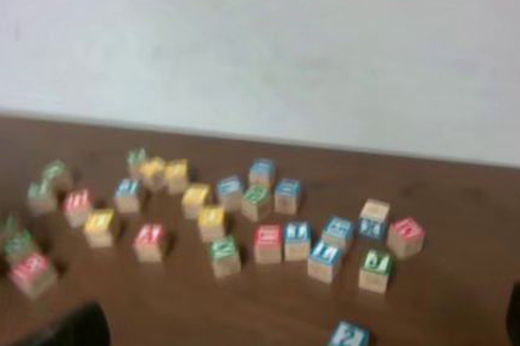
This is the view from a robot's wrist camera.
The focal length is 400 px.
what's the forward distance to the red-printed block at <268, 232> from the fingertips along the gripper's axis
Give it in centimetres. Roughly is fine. 33
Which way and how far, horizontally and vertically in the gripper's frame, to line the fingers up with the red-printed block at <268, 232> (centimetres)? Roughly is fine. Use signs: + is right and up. (-3, -18)
